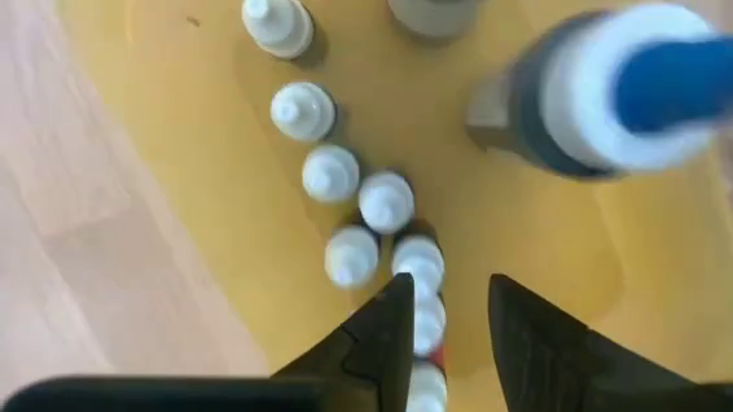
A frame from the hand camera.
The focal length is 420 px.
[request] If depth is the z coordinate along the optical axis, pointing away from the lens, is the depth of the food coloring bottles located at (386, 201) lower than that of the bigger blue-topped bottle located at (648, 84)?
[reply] No.
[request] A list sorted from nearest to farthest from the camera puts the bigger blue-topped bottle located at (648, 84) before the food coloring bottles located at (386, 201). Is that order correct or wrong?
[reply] Correct.
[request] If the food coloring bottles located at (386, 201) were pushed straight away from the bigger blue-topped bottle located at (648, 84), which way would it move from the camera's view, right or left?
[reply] Left.
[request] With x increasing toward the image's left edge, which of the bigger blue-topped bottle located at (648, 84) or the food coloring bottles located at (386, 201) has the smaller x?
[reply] The bigger blue-topped bottle.
